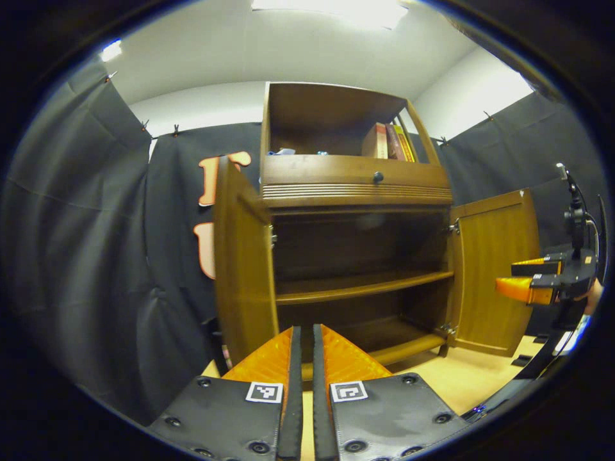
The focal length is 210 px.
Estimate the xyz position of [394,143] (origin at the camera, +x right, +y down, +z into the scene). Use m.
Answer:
(0.345, -0.394, 0.694)

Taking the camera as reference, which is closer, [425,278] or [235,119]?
[425,278]

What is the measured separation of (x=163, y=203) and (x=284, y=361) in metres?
1.048

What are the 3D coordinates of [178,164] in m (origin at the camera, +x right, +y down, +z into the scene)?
(-0.701, -0.412, 0.906)

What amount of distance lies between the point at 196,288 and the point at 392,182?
94.9 cm

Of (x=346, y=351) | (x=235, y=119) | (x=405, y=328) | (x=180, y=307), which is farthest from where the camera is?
(x=235, y=119)

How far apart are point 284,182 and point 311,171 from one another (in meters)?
0.072

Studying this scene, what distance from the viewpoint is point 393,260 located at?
0.821 meters

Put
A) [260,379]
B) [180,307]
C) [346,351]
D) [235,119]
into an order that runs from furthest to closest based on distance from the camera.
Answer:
[235,119], [180,307], [346,351], [260,379]

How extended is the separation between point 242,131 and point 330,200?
0.903m

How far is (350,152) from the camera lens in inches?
35.94

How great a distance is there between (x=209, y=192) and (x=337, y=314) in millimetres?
839

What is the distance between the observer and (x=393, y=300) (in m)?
0.784

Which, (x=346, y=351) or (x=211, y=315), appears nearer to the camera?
(x=346, y=351)

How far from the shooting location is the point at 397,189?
1.614 ft

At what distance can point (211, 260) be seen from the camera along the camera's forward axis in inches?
32.83

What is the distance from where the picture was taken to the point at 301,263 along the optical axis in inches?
29.24

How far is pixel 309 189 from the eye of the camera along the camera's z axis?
457mm

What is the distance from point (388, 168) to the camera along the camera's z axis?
505mm

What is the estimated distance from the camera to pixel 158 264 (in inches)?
29.78

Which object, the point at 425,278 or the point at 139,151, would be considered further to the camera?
the point at 139,151

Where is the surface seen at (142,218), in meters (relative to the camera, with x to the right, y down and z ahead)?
(-0.780, -0.072, 0.740)

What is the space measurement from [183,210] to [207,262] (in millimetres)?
325
